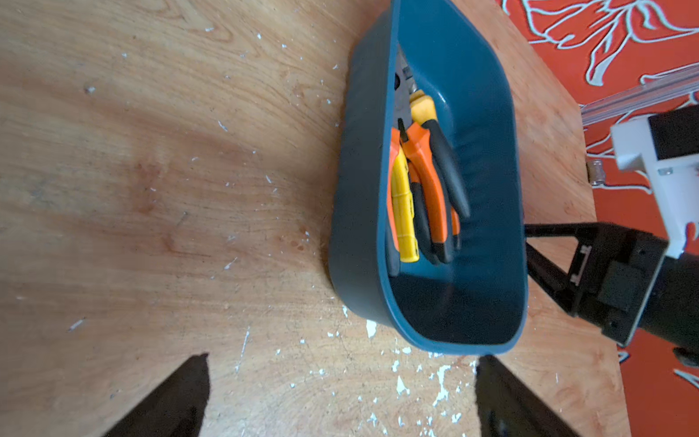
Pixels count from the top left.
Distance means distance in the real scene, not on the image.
The vector from the spot at 266,257 to the spot at 581,68 has a length of 78.3 centimetres.
In the real scene, the spot at 42,89 and the spot at 673,4 are separated by 84.3 centimetres, point to point.
The spot at 446,240 is at a depth of 24.8 centimetres.
From the lens, the spot at 42,89 is about 12.2 centimetres away.
The distance between the lens and the spot at 19,201 is 11.4 centimetres.
The range from the camera to the spot at 673,4 is 51.3 centimetres.
